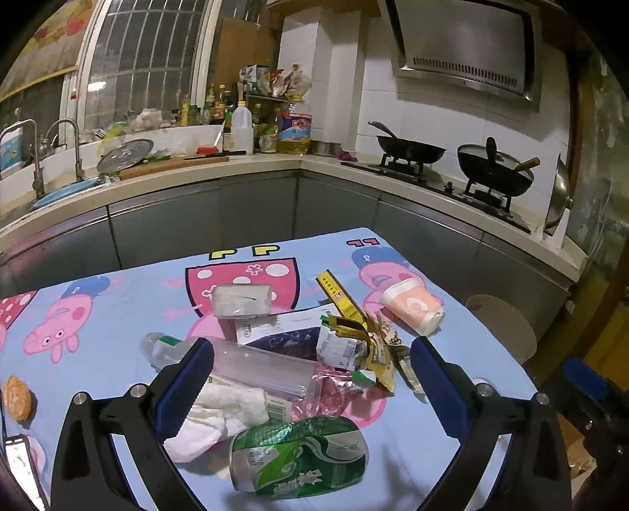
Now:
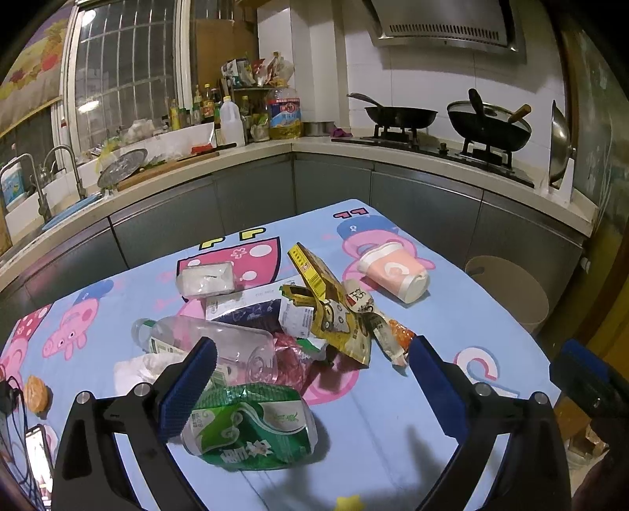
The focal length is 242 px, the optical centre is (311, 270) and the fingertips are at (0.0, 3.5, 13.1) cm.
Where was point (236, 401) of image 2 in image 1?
[301, 436]
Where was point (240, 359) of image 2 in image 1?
[303, 393]
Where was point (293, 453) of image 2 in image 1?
[345, 479]
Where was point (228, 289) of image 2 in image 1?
[265, 313]
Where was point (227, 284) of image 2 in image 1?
[265, 308]
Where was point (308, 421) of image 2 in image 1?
[365, 449]
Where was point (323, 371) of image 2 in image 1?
[354, 399]
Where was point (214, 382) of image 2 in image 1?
[271, 416]
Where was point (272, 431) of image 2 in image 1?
[331, 460]
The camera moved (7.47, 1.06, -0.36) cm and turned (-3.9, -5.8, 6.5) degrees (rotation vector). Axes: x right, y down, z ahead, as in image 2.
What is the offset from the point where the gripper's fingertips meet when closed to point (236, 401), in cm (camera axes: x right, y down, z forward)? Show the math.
Same point in image 1: (301, 436)
Lens distortion: too large to triangulate
Depth by eye ≈ 15.0 cm
Right of the camera ≈ -5.4 cm
Down from the camera ≈ 9.5 cm
From the fingertips = (right, down, depth) - fingertips = (-5.4, 9.5, 15.0) - (0.0, 3.5, 13.1) = (-5.4, 6.0, 1.9) cm
Is that point where the fingertips would close? no
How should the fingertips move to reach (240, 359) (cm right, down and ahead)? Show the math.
Same point in image 1: (303, 393)
Lens distortion: small
Corrected for the turn = (303, 393) rotated by (3.9, 5.8, -6.5) degrees = (340, 372)
Disparity in x = 340 - 240 = 100 px
Pixels from centre = 340 - 311 = 29 px
Depth = (focal length × move right - pixels from centre × move ahead) / disparity = (242 × 7.47 - 29 × (-0.36)) / 100 = (1807.74 - (-10.44)) / 100 = 1818.18 / 100 = 18.2 cm
Right of the camera ≈ -5.8 cm
Down from the camera ≈ 7.2 cm
From the fingertips = (right, down, depth) - fingertips = (-5.8, 7.2, 18.2) - (0.0, 3.5, 13.1) = (-5.8, 3.7, 5.1) cm
Is that point where the fingertips would close? no
